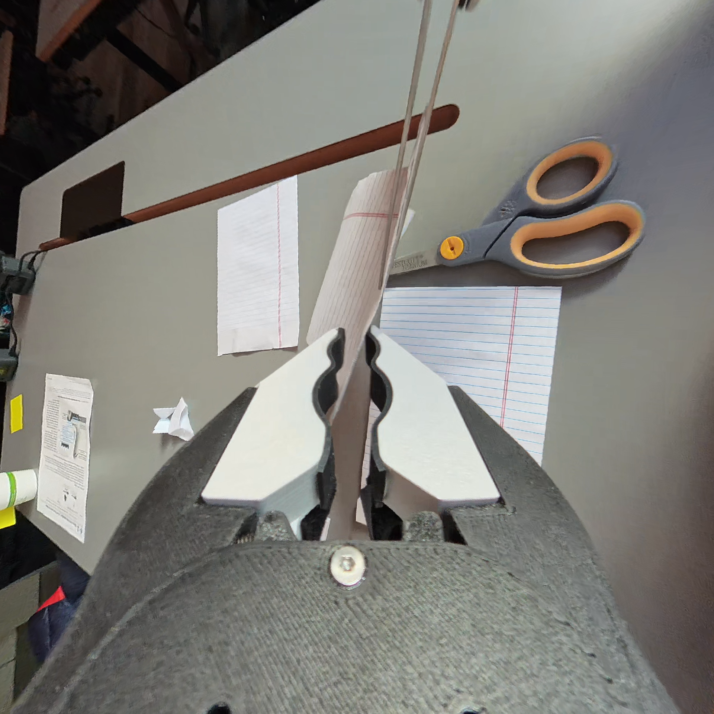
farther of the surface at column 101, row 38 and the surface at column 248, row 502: the surface at column 101, row 38
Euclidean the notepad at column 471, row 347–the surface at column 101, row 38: 2.47 meters
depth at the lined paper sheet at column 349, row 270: 0.18 meters
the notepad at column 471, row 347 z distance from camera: 0.22 meters
